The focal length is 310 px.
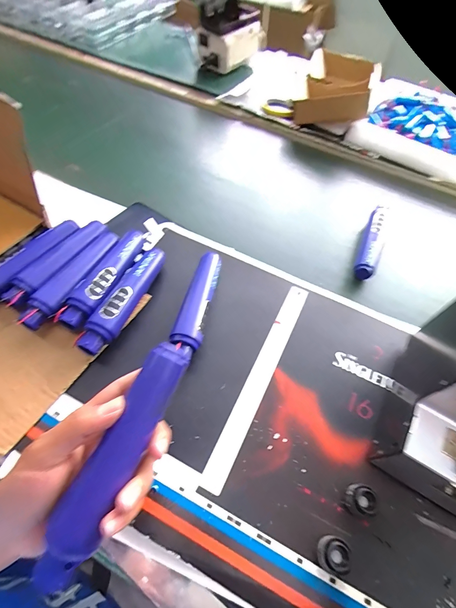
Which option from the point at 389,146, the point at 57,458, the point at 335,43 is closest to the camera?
the point at 57,458

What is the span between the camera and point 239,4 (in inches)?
30.29

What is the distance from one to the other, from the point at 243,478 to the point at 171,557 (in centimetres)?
9.5

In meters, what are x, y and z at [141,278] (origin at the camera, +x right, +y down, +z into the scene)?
(-0.119, -0.035, 0.423)

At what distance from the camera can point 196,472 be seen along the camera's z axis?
0.327 meters

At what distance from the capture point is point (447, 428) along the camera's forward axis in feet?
0.949

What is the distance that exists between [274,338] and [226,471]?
0.173 metres

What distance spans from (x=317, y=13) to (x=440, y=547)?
2.265 meters

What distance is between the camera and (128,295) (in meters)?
0.400

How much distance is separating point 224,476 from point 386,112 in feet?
2.642

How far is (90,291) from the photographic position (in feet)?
1.288

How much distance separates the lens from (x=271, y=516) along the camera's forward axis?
31.2 cm

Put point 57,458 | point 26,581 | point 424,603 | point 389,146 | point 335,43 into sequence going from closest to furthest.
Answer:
point 57,458 → point 424,603 → point 26,581 → point 389,146 → point 335,43

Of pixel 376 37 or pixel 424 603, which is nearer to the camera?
pixel 424 603

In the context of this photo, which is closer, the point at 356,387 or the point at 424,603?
the point at 424,603

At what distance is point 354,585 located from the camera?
11.27 inches

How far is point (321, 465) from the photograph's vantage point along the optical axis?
0.340 metres

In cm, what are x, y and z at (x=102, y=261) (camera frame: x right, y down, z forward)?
(-17.6, -6.0, 43.1)

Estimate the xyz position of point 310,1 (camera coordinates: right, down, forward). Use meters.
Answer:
(0.438, -1.611, 1.639)

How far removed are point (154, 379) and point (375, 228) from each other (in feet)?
1.477

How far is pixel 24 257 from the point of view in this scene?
1.357 ft

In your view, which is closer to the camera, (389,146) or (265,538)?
(265,538)

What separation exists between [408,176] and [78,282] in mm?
686
